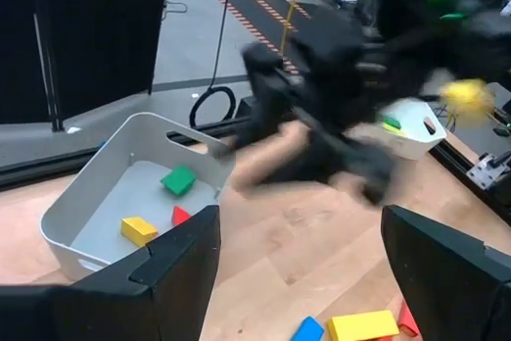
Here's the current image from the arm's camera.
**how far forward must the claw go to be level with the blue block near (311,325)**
around 17.9 cm

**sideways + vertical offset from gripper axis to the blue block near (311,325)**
3.7 cm to the right and 23.5 cm down

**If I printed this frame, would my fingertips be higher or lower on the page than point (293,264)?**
higher

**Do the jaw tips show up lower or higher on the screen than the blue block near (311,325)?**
higher

